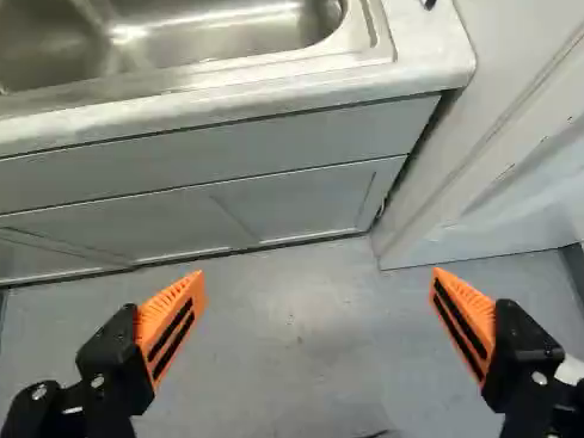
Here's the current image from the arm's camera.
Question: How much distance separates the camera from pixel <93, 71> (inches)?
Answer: About 22.8 inches.

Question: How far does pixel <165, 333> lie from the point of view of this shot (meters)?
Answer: About 0.142 meters.

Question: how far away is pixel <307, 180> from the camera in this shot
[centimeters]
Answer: About 58.7 centimeters.

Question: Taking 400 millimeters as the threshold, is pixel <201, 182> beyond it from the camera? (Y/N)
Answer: Y.

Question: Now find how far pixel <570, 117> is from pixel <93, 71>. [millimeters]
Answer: About 749 millimeters.

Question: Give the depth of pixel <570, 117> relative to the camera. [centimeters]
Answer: About 21.1 centimeters.

